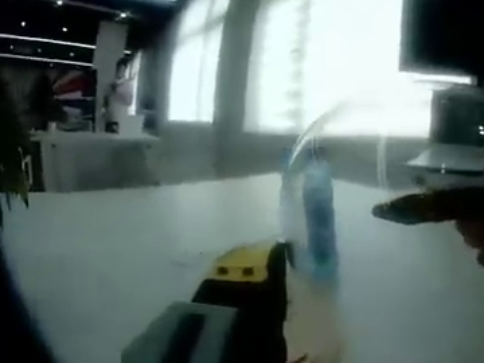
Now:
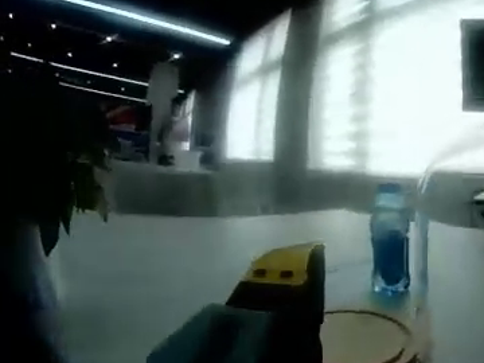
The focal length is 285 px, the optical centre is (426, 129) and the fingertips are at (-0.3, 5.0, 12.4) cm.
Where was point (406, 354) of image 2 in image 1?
[340, 349]
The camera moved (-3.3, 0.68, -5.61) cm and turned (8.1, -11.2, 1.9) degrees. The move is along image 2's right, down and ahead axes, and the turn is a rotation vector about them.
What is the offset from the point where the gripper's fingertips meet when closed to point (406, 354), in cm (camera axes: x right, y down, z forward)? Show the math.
Same point in image 1: (340, 349)
Lens distortion: too large to triangulate
Depth ≈ 25.2 cm
Right of the camera ≈ -2.3 cm
Down from the camera ≈ 25.8 cm
From the fingertips = (right, down, depth) - fingertips = (-2.3, 25.8, 25.2) - (-0.3, 5.0, 12.4) = (-2.0, 20.8, 12.8) cm
Is that point where the fingertips would close? no
